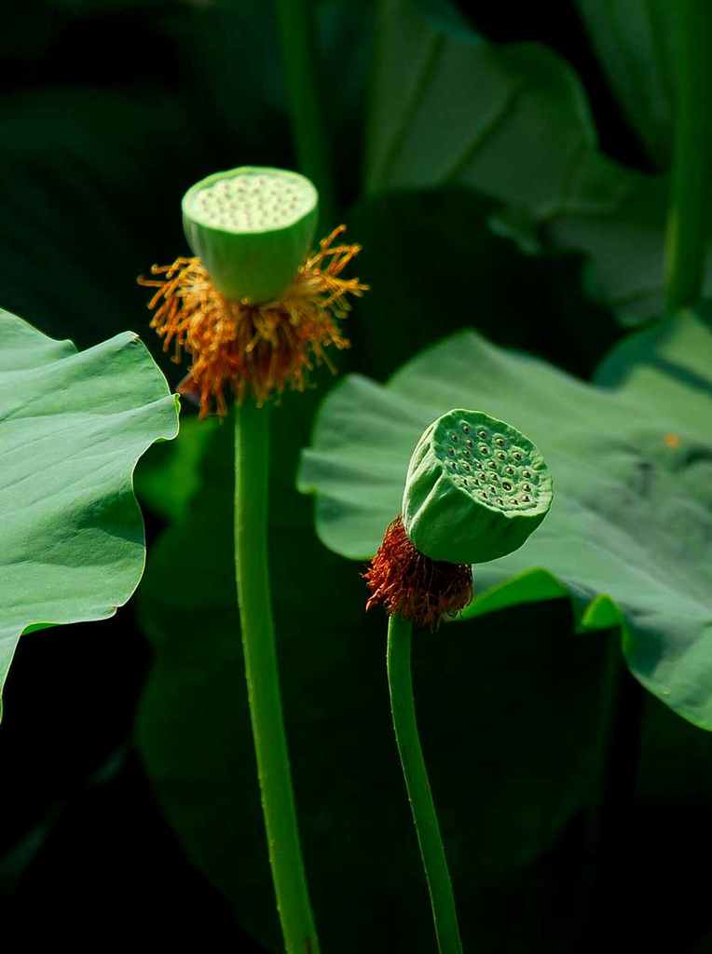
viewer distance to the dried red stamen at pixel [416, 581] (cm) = 98.6
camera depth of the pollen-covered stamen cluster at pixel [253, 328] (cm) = 115.2
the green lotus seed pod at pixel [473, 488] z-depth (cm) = 94.8
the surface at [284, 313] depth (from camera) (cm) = 115.4
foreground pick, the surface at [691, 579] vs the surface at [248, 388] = surface at [248, 388]
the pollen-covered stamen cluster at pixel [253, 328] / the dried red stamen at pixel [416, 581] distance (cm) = 23.6
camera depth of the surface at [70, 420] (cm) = 116.0
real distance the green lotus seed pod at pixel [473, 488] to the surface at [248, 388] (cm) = 24.7
